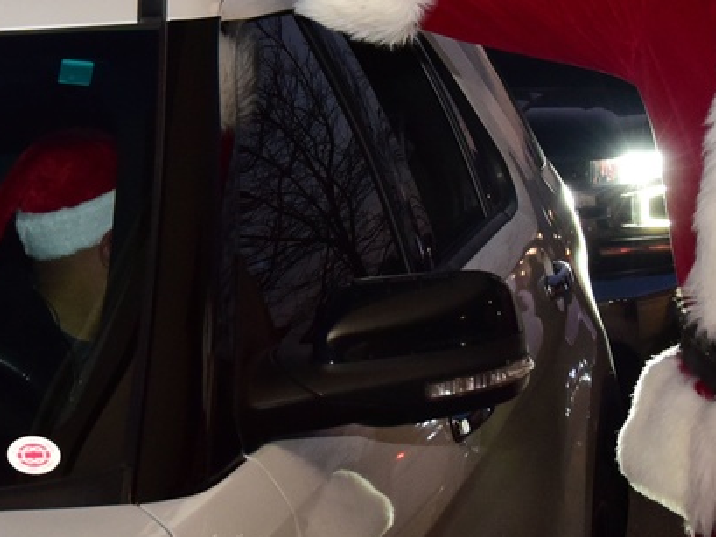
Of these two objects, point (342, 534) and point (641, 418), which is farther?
point (641, 418)

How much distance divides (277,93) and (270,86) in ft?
0.06

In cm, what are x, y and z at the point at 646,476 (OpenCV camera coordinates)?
(46, 33, 292)

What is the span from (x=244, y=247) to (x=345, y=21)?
70 centimetres

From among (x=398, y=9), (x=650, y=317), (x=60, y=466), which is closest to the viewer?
(x=60, y=466)

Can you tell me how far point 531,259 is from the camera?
3.34 metres

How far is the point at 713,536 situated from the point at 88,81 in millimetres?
1222

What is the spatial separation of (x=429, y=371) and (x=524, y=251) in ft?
4.48

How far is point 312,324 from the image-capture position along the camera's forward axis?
218cm

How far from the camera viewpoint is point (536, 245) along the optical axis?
3.43m

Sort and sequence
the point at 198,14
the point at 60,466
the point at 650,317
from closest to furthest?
1. the point at 60,466
2. the point at 198,14
3. the point at 650,317

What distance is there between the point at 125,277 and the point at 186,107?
237 mm

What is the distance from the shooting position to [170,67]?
2180 mm

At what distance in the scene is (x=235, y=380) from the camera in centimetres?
197

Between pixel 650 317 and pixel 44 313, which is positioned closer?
pixel 44 313

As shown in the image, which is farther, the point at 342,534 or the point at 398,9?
the point at 398,9

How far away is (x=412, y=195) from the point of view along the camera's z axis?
2.85 meters

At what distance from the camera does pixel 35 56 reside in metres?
2.28

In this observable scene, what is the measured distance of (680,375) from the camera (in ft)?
9.65

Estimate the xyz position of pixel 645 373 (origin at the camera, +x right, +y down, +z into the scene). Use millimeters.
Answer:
(479, 175, 3075)

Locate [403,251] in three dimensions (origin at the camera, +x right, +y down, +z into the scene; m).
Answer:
(0.07, -0.03, 2.66)

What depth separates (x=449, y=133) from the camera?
3317 mm

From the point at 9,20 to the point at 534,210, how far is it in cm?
156
